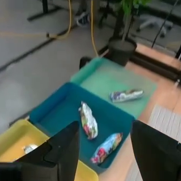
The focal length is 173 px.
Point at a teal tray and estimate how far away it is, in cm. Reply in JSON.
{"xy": [107, 80], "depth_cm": 69.7}
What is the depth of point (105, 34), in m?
2.767
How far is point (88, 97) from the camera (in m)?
0.566
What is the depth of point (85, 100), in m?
0.578
